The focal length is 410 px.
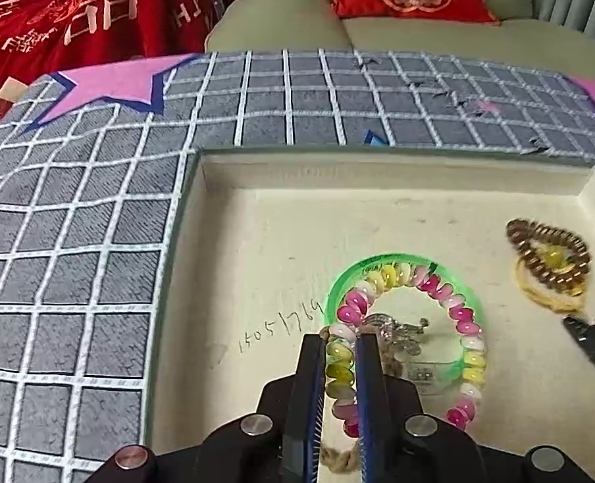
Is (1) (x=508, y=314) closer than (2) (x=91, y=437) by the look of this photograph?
No

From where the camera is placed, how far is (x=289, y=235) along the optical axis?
23.6cm

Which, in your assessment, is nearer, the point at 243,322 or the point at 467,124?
the point at 243,322

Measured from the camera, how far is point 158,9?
654 millimetres

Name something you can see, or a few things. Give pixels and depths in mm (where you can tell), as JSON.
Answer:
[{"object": "cream tray", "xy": [232, 253], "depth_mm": 228}, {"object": "pink-and-yellow bead bracelet", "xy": [459, 319]}]

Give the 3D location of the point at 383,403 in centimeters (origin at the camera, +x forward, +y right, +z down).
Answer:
(8.4, 1.8, 3.6)

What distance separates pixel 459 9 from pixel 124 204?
91.0 centimetres

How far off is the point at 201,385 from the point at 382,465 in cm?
12.8

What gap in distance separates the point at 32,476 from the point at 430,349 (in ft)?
0.657

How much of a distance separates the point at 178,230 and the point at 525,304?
7.66 inches

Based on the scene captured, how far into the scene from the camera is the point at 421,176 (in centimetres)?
25.6

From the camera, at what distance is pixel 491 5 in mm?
892

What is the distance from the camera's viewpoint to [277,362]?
185 mm

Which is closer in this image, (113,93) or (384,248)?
(384,248)

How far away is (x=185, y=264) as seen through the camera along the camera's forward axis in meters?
0.202

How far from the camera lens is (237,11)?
0.644 m

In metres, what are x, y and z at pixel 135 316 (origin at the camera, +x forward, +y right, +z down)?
(0.203, -0.088, 0.040)

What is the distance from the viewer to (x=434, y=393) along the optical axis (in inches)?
6.07
